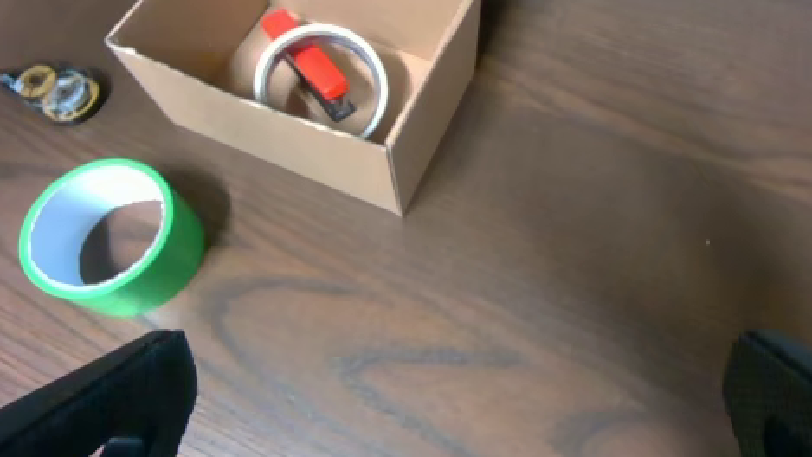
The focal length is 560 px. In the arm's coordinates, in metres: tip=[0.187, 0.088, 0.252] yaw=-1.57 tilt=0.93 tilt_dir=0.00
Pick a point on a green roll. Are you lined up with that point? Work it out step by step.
Green roll: at (111, 184)
Going straight down, the gripper lands at: (454, 446)
Offset right in the image ~ -0.227 m
Offset up in the image ~ 0.151 m
Image right, in the arm's axes = (cos(yaw), sin(yaw)) = (cos(-1.57), sin(-1.57)) = (0.001, -1.000)
Image up, in the arm's axes = (-sin(yaw), cos(yaw)) = (1.000, 0.001)
Move = offset right * image right + offset up * image up = -0.227 * (0.001, -1.000) + 0.151 * (1.000, 0.001) = (0.151, 0.227) m
Target = tip + move = (0.187, 0.088) + (0.151, 0.227) = (0.338, 0.315) m
Length of the move = sqrt(0.151**2 + 0.227**2) = 0.273 m
Lined up (within 0.02 m)? 0.273 >= 0.02, so no
